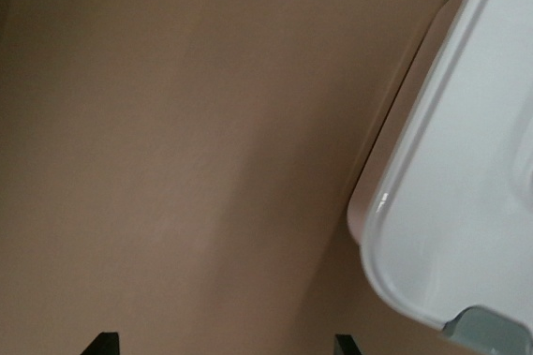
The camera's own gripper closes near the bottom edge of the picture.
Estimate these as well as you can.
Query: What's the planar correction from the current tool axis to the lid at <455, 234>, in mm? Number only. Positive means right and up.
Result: (153, 34)
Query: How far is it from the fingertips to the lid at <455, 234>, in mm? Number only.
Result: 181
